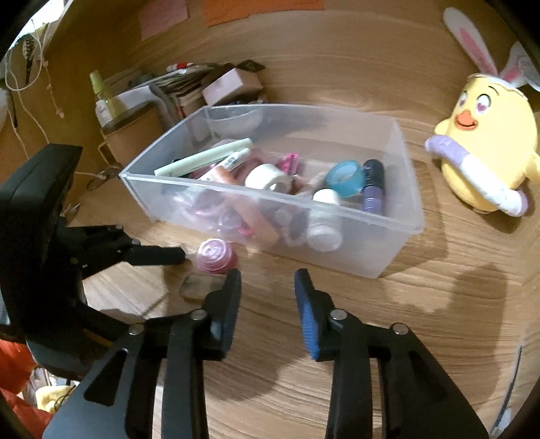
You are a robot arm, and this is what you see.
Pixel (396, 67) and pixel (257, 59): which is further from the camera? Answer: Pixel (257, 59)
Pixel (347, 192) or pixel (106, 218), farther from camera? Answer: Pixel (106, 218)
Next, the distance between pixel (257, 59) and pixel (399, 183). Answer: 11.9 inches
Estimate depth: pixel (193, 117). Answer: 9.6 inches
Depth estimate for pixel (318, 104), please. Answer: 11.7 inches
